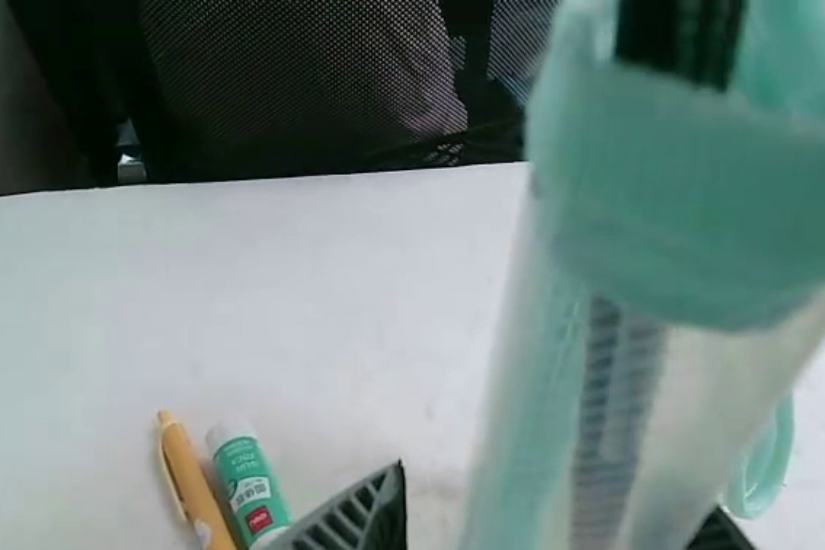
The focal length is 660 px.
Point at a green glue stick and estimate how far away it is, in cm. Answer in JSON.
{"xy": [249, 491], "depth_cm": 26.0}
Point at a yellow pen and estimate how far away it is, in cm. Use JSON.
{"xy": [194, 493], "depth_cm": 26.8}
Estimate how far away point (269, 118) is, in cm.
63.1
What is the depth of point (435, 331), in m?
0.349
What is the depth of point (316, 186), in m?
0.458
